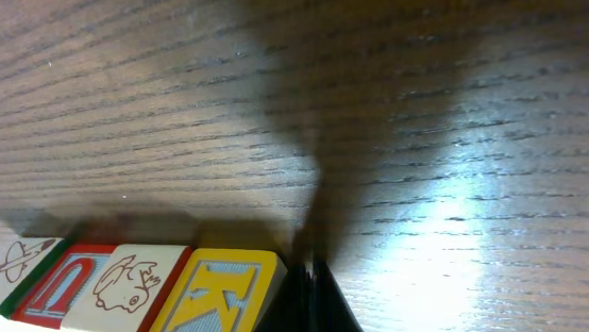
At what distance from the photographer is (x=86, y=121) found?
0.079 m

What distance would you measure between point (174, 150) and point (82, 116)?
2.2cm

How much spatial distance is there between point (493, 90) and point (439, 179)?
1.9 cm

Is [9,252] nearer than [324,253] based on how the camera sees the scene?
No

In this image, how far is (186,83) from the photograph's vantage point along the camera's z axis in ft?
0.207

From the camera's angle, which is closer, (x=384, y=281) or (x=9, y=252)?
(x=384, y=281)

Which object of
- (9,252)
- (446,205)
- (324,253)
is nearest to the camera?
(446,205)

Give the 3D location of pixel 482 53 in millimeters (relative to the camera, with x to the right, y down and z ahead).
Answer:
(25, -15, 46)

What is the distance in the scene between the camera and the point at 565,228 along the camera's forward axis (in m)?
0.062

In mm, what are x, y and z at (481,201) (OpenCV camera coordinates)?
(35, 7, 63)

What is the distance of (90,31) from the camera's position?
0.061m

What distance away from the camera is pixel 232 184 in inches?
3.14

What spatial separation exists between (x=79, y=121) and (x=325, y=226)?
62 millimetres

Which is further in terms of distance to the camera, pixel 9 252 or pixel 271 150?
pixel 9 252

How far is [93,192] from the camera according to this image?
10.0 cm

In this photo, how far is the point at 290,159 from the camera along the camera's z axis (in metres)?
0.069

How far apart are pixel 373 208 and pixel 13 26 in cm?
7.8

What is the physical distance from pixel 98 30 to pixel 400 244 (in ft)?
0.243

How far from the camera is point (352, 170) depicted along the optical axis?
67 mm

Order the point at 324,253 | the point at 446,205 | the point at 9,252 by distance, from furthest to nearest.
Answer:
the point at 9,252
the point at 324,253
the point at 446,205

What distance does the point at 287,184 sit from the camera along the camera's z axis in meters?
0.075

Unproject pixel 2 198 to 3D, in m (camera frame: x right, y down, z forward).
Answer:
(-0.100, 0.011, 0.120)
